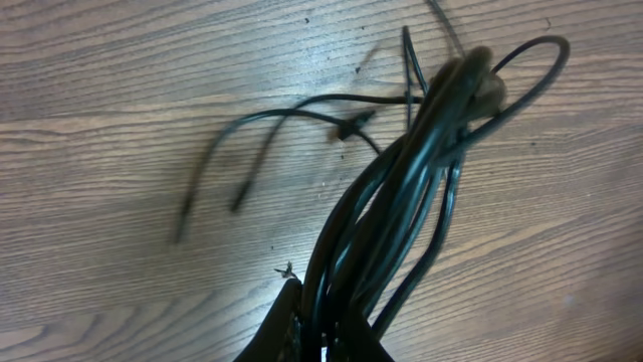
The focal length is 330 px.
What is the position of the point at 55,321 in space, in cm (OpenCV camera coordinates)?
(-22.0, 11.6, 26.7)

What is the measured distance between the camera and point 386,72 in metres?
0.28

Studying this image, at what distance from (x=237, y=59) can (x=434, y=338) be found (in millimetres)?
328

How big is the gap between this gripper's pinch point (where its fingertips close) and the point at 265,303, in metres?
0.22

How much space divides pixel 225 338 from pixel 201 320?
2.8cm

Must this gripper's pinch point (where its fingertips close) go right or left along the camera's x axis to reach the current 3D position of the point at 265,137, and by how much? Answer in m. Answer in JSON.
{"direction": "left", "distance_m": 0.046}

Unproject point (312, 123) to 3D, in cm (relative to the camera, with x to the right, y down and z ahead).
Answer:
(-0.8, -4.9, 27.9)

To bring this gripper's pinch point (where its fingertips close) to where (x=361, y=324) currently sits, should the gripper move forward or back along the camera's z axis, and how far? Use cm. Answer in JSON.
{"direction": "back", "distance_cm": 2.8}

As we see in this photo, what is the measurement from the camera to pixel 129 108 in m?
0.25

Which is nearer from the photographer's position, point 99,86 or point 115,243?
point 99,86

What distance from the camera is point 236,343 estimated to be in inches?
11.76

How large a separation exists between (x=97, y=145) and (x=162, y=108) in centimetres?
5.7

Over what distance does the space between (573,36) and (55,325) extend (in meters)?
0.53

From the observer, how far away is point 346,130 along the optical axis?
28.5 centimetres

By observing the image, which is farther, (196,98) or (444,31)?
(444,31)

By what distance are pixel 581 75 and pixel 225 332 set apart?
0.42 meters

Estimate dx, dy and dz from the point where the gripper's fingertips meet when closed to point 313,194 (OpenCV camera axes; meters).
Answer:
(-0.007, -0.022, 0.194)

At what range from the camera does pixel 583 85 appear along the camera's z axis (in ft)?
1.05

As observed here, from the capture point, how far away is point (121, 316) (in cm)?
27.6

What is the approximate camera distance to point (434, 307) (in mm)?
331

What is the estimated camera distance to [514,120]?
0.31m

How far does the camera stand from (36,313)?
0.26 meters

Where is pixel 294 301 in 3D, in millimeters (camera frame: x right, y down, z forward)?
(-7, 29, 79)

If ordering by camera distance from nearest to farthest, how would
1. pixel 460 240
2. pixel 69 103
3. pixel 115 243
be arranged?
pixel 69 103
pixel 115 243
pixel 460 240

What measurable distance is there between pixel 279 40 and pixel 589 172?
0.34 meters

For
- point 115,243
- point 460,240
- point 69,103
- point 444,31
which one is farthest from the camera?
point 460,240

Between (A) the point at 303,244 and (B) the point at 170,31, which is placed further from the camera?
(A) the point at 303,244
